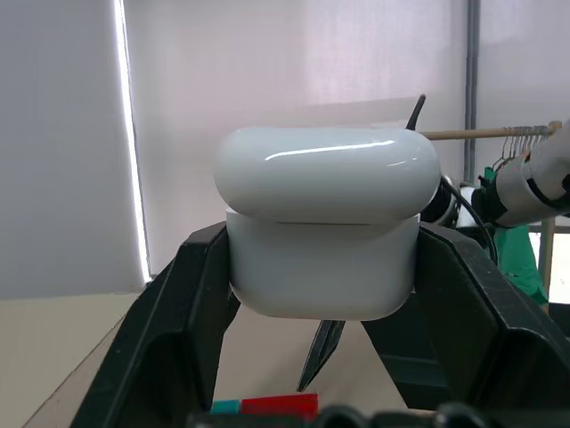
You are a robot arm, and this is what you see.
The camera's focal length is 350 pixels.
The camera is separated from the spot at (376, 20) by 95.4 cm.
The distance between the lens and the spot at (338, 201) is 7.5 cm.
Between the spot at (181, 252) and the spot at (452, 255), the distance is 5.9 cm.
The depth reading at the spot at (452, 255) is 7.5 cm.
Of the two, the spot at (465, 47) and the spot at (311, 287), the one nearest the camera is the spot at (311, 287).
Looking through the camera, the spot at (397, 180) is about 7.2 cm away.
